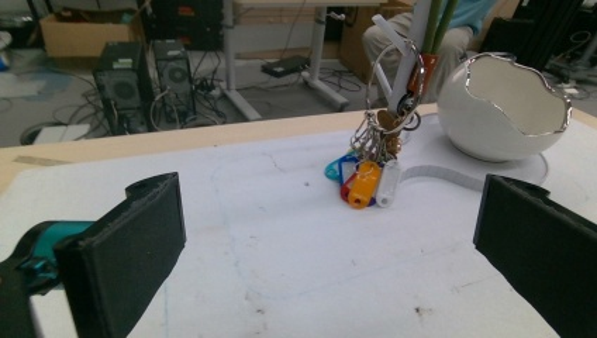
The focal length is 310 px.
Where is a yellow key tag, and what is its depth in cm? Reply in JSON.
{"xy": [361, 193], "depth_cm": 29.9}
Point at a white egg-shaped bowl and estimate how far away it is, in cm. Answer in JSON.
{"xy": [514, 107], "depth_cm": 38.6}
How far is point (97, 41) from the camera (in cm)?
192.0
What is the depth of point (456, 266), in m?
0.255
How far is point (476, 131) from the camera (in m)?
0.333
